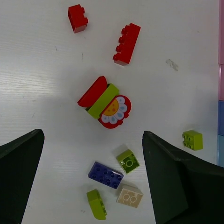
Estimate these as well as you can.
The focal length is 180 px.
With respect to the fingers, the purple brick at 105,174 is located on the right.
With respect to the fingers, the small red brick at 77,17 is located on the left.
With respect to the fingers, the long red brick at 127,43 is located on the right.
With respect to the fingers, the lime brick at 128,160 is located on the right.
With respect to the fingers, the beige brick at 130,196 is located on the right.
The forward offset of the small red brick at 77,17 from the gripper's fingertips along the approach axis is 21.1 cm.
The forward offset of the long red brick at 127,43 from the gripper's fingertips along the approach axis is 19.9 cm.
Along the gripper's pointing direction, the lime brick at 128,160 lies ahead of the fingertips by 6.9 cm.
